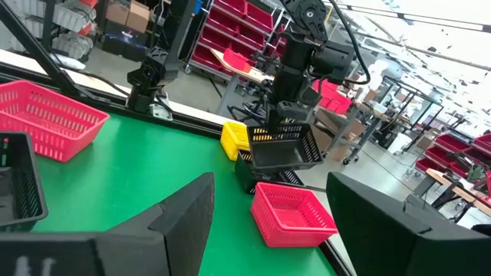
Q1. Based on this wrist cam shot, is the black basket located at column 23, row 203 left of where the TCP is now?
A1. Yes.

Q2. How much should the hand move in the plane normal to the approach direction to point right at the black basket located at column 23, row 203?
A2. 26.3 cm left, 11.0 cm down.

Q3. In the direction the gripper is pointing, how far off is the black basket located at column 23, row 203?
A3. 13.8 cm.

